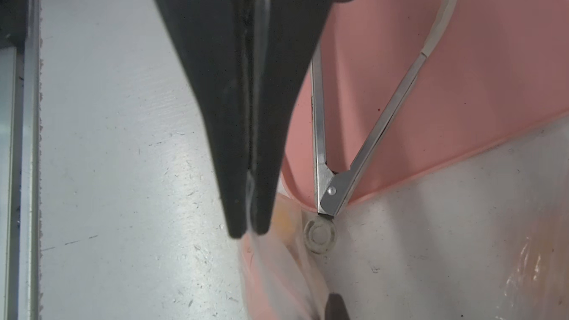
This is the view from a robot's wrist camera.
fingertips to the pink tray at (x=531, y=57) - 11.5 in
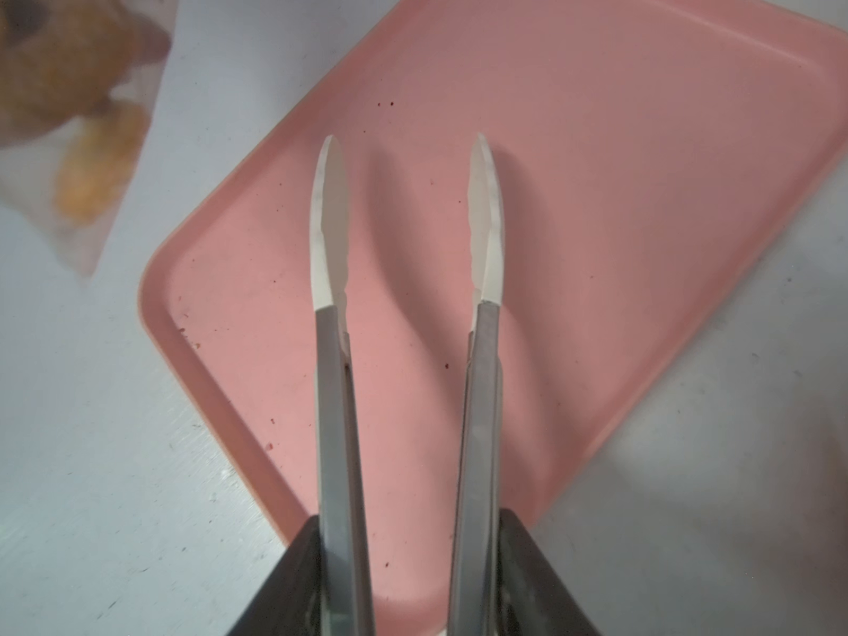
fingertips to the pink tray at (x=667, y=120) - 8.3 in
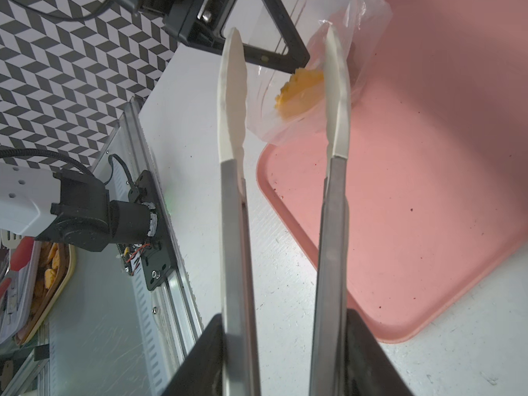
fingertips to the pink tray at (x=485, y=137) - 7.9 in
